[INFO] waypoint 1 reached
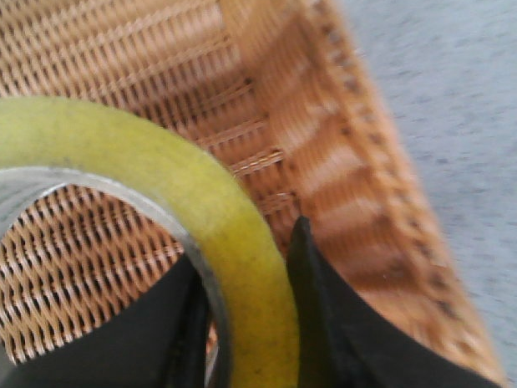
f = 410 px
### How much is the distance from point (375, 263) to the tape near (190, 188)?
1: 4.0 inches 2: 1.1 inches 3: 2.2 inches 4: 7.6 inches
1

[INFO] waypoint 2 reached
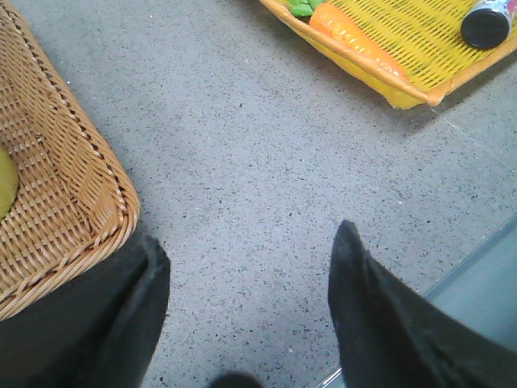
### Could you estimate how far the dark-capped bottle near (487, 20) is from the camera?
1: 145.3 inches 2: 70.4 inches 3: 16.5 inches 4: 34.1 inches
3

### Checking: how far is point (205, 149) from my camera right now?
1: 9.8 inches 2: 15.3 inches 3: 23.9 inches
2

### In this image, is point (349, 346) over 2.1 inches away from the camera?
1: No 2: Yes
2

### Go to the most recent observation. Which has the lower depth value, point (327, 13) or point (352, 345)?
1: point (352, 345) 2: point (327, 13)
1

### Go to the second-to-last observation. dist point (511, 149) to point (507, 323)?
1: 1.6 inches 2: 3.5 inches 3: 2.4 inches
2

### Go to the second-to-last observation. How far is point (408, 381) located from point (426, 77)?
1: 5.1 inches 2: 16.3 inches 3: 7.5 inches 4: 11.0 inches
3

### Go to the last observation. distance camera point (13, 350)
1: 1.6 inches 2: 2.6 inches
2

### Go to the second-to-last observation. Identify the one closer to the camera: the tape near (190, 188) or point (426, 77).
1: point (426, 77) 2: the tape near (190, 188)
2

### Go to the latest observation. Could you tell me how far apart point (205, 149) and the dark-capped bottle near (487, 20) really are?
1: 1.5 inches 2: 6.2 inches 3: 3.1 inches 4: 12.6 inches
4

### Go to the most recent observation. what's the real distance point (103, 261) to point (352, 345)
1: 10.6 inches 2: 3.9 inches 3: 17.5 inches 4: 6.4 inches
1

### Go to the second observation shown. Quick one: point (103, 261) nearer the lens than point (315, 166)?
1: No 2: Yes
2

